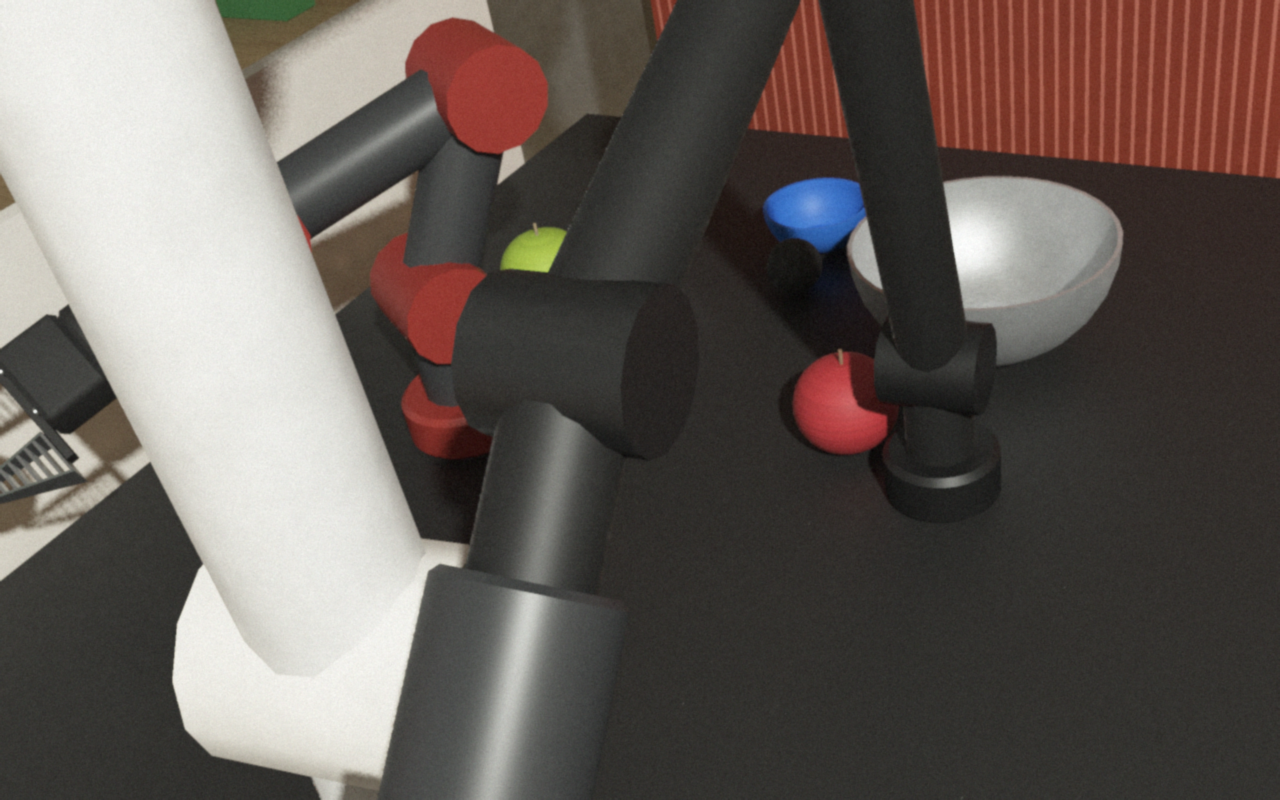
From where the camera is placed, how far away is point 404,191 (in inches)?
55.68

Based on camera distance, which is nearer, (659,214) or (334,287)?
(659,214)

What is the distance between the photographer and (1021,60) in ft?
4.482

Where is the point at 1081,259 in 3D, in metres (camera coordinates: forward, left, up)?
(1.008, -0.316, 0.101)

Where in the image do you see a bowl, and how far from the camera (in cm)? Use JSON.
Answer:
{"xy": [1017, 260], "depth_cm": 104.8}

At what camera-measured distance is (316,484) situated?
1.632ft

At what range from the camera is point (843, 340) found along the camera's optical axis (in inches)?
41.01

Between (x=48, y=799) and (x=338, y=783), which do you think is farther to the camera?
(x=48, y=799)

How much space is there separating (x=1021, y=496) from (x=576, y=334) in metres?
0.527

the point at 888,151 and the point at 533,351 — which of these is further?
the point at 888,151

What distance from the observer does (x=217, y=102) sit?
42.6 centimetres

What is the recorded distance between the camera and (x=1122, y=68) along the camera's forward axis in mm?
1318

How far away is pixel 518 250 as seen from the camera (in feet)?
3.636

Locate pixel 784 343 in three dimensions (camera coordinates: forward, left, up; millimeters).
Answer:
(1052, -108, 42)

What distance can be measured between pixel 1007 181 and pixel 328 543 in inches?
27.00

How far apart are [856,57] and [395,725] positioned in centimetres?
38.0

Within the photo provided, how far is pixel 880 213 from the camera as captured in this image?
0.718 metres

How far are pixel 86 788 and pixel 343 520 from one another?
0.398 m
